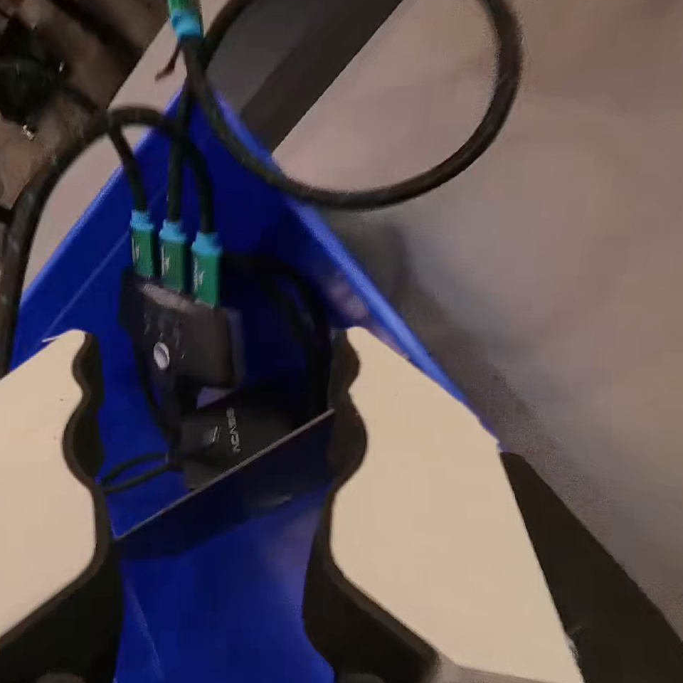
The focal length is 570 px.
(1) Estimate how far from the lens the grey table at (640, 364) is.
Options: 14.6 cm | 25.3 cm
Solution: 25.3 cm
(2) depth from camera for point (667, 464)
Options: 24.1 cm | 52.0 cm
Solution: 24.1 cm
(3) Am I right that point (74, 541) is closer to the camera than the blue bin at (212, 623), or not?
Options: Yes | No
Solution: Yes
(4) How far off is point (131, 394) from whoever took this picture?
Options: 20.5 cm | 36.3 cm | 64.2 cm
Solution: 36.3 cm
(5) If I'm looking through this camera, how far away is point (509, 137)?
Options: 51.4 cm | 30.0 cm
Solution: 30.0 cm
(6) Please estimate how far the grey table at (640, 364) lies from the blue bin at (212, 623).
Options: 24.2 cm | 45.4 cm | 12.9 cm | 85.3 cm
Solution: 24.2 cm
